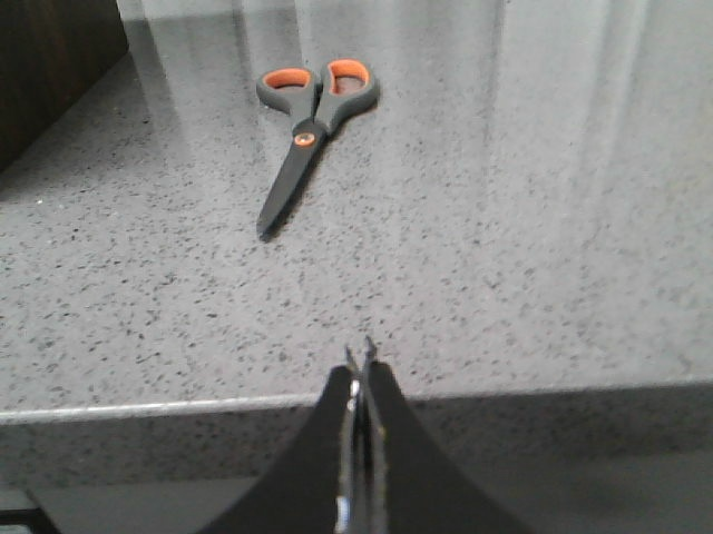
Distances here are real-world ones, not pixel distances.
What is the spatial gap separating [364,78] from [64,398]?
0.881 ft

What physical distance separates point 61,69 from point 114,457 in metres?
0.280

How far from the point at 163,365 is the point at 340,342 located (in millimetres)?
58

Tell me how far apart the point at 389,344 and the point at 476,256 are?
0.058 metres

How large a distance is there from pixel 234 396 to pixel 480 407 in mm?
76

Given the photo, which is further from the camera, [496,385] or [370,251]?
[370,251]

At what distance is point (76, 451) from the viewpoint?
0.173 metres

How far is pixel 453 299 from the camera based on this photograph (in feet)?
0.647

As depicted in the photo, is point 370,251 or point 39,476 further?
point 370,251

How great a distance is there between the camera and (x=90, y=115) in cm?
35.0

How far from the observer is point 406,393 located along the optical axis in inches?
6.52

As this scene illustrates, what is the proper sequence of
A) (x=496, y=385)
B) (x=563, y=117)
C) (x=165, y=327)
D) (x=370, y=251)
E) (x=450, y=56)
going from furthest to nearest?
(x=450, y=56) → (x=563, y=117) → (x=370, y=251) → (x=165, y=327) → (x=496, y=385)

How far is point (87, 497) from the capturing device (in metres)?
0.185

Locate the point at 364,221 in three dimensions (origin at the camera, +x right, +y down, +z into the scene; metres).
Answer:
(0.002, -0.015, 0.240)

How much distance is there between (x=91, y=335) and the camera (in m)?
0.192

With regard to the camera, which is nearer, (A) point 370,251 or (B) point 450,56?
(A) point 370,251

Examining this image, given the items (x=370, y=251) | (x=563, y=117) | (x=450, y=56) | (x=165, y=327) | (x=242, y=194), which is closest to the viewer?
(x=165, y=327)

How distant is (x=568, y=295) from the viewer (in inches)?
7.72

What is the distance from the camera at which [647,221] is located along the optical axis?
0.754ft

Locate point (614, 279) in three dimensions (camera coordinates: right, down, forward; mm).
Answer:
(93, 9, 202)

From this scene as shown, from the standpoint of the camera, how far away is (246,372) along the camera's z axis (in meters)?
0.175

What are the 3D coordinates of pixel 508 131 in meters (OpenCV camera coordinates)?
(0.082, -0.069, 0.304)

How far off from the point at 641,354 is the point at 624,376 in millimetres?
12
